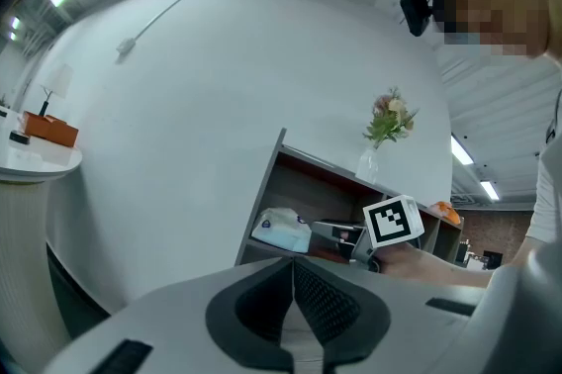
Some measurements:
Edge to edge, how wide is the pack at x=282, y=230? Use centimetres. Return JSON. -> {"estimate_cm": 8.9}
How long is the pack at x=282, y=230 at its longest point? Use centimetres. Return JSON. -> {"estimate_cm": 12.6}
